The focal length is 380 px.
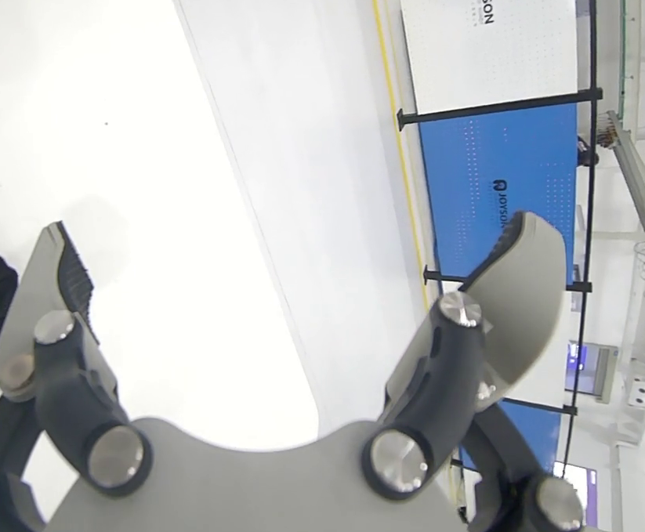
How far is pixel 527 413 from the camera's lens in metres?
4.018

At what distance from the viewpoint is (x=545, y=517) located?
7.5 cm

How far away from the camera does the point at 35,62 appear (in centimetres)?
17.7

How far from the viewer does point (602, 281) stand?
478.5 cm

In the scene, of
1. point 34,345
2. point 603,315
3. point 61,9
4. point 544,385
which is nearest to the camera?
point 34,345

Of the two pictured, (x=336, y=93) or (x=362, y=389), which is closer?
(x=336, y=93)

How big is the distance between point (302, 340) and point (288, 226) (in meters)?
0.525

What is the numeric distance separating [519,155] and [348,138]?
134.3cm

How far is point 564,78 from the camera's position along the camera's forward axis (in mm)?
2192

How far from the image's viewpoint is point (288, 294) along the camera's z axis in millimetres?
1595

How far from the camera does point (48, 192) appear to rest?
196 millimetres

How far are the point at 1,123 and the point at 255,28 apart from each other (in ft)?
4.372

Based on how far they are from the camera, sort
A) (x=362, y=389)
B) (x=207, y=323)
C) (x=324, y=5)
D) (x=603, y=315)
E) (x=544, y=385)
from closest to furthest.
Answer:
(x=207, y=323)
(x=324, y=5)
(x=362, y=389)
(x=544, y=385)
(x=603, y=315)

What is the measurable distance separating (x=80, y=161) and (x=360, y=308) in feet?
6.863

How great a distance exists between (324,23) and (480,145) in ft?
4.918

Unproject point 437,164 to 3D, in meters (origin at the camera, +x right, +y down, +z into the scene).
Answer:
(0.834, -0.755, 2.865)

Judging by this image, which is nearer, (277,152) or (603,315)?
(277,152)

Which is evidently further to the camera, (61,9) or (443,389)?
(61,9)

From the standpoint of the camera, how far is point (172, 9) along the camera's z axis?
0.251m

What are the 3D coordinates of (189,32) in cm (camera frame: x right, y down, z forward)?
(-40.7, -69.9, 99.0)

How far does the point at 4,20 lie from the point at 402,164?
274.8 cm

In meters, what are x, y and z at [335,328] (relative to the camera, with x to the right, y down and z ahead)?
(0.032, 0.319, 1.998)

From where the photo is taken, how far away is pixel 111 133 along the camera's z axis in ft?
0.742
